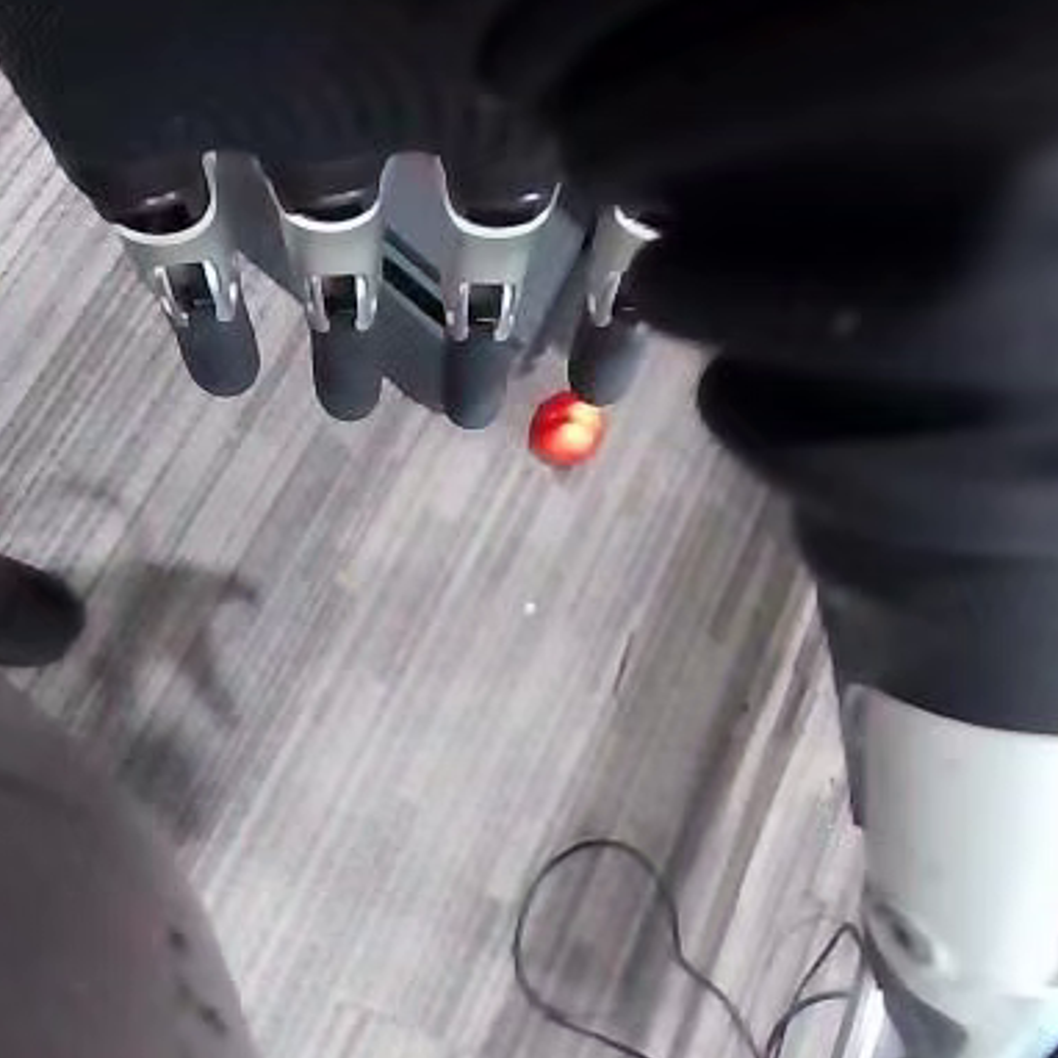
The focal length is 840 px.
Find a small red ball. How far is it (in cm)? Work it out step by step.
Location: (566, 433)
Opposite edges: (535, 415), (599, 448)
Size in the image = sqrt((599 - 535)^2 + (448 - 415)^2) = 72 px
Physical size: about 6.0 cm
Depth = focal length * physical size / size in the image = 840 * 6.0 / 72 = 70.0 cm
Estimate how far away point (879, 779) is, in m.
0.093
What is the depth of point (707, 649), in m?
0.818
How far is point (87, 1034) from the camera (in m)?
0.138
